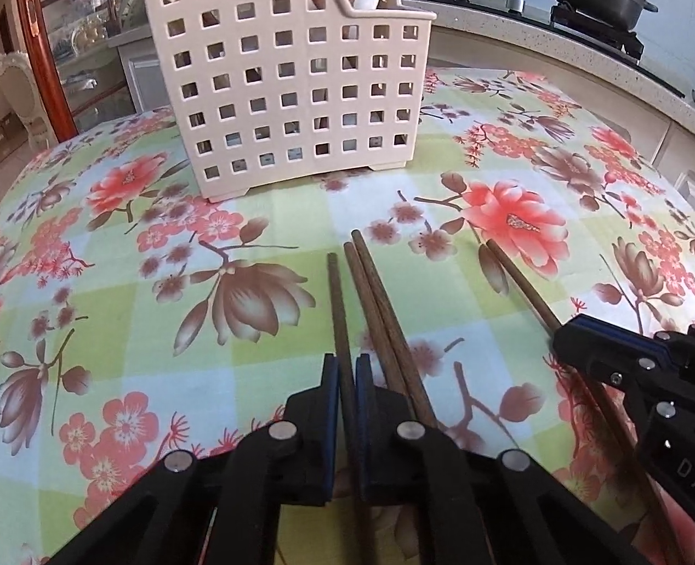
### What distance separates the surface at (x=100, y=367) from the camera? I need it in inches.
5

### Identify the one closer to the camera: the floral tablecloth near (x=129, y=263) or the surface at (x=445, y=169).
floral tablecloth near (x=129, y=263)

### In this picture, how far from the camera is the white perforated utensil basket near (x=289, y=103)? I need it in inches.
7

